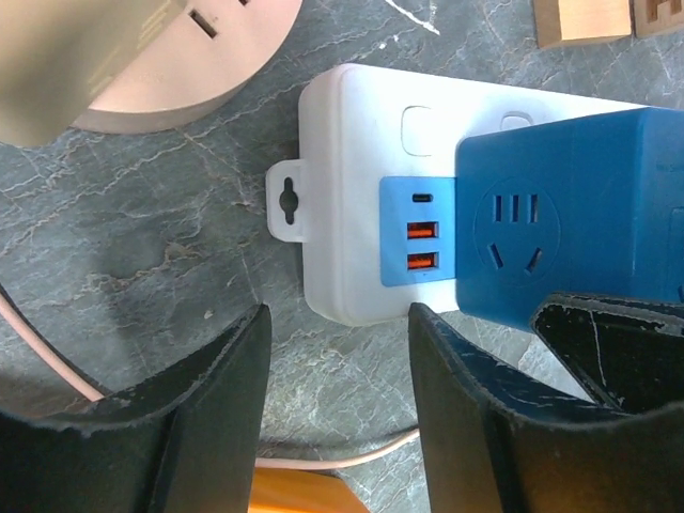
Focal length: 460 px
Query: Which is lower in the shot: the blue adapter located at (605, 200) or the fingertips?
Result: The fingertips.
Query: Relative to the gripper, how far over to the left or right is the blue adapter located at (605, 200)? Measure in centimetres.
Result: Right: 6.3 centimetres.
